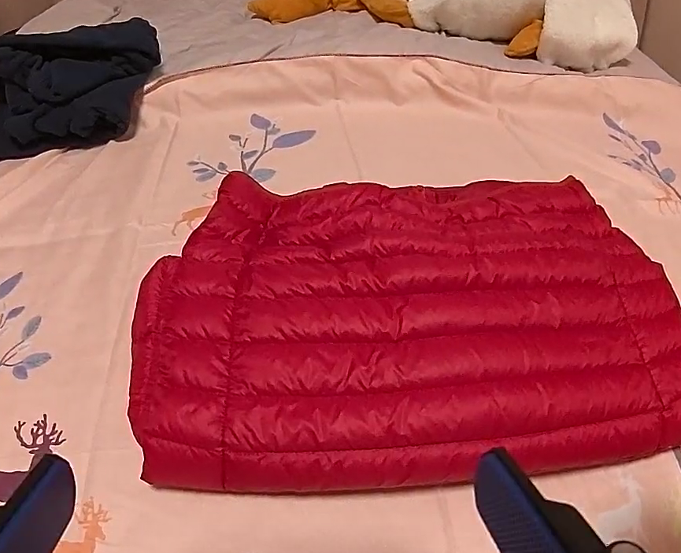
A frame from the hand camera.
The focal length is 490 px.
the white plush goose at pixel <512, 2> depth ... 730 mm
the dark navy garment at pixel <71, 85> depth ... 585 mm
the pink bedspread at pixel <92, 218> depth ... 511 mm
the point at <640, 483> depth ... 292 mm
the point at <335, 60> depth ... 675 mm
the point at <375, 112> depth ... 686 mm
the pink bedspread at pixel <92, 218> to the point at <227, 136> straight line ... 224 mm
